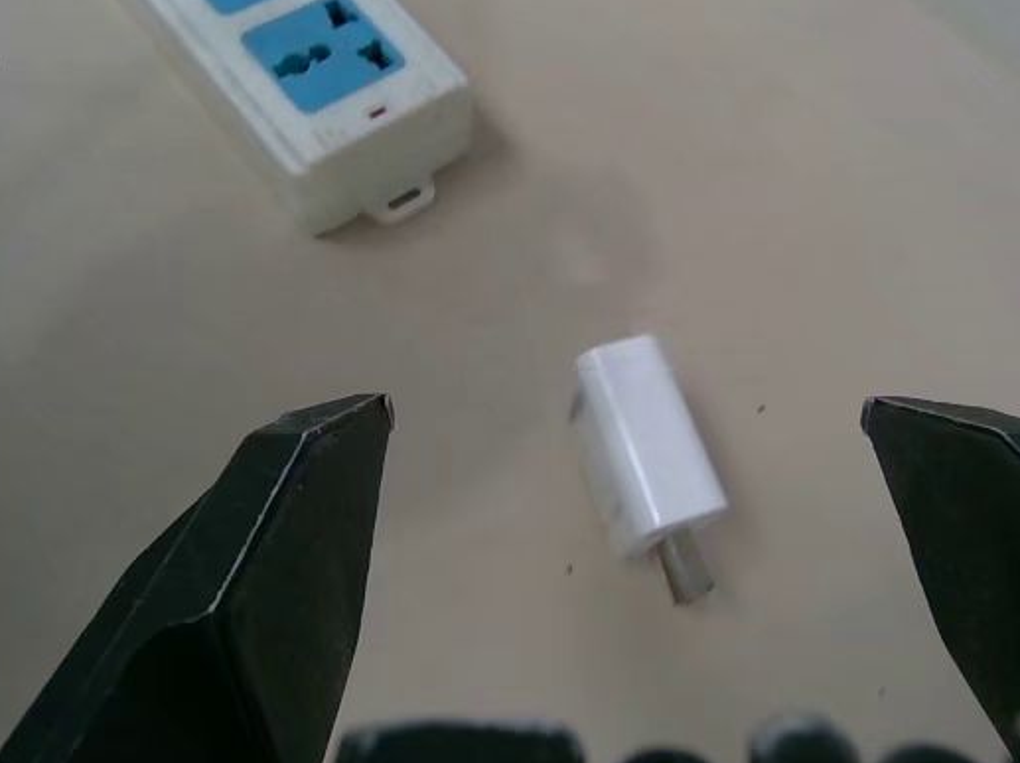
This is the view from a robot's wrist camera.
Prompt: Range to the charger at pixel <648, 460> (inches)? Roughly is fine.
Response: about 7 inches

